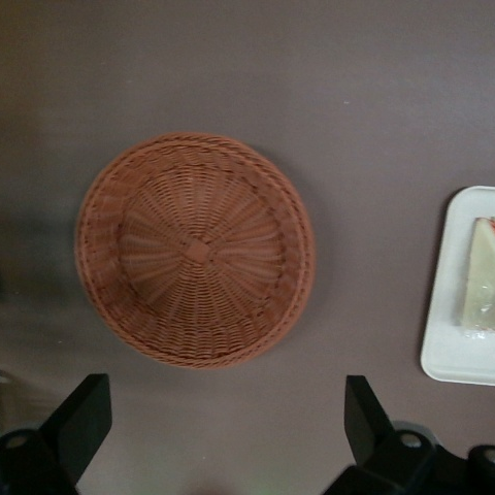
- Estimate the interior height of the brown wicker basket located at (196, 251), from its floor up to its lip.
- ~4.6 cm
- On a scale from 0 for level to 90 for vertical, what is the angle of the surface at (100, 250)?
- ~63°
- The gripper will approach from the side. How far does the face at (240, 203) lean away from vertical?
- ~86°
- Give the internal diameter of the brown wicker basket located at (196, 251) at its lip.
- ~27.4 cm
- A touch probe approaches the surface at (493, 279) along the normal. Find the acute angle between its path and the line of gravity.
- ~1°
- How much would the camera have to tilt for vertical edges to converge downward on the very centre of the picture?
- ~14°
